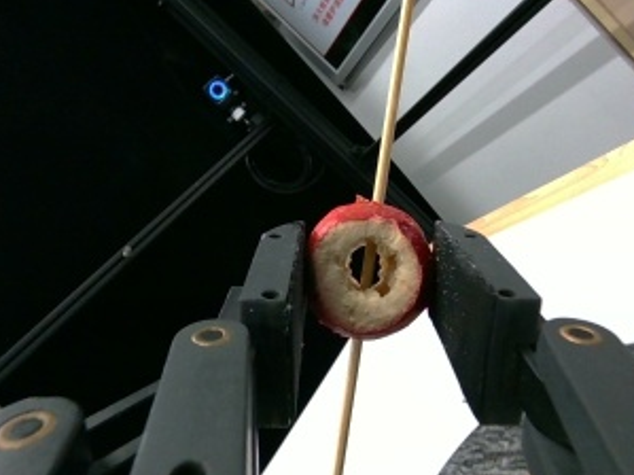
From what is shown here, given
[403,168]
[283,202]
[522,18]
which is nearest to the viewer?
[522,18]

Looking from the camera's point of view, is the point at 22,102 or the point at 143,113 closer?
the point at 22,102

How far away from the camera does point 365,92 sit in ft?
5.701

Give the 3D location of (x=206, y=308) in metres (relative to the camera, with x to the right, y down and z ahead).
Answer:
(-0.313, 0.202, 1.329)

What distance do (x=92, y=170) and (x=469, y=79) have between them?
3.930 ft

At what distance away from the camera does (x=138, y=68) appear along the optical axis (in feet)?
4.729

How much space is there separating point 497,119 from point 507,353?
1.625 metres

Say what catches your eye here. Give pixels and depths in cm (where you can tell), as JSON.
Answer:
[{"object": "skewer", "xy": [393, 98]}, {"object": "cored red fruit", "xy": [353, 304], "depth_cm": 10.5}]

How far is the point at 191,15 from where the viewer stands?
1.450 m

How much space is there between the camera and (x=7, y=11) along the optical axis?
1.293 meters

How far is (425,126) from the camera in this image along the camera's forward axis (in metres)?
1.710

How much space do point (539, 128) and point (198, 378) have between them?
64.16 inches

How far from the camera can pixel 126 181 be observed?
1325 mm

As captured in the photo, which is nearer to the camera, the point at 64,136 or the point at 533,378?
the point at 533,378

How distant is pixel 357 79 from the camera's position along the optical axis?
1726 mm

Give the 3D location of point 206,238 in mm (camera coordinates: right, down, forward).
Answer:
(-327, 3, 1385)

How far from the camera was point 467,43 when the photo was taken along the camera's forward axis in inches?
55.91
